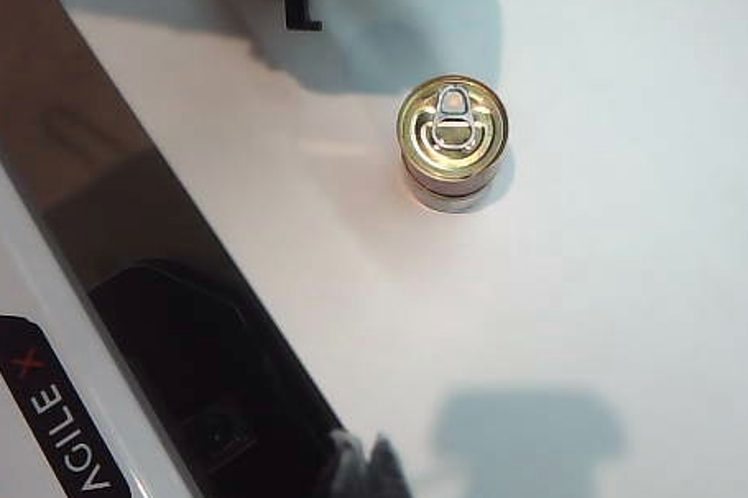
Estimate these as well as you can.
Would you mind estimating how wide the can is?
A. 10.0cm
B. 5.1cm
B
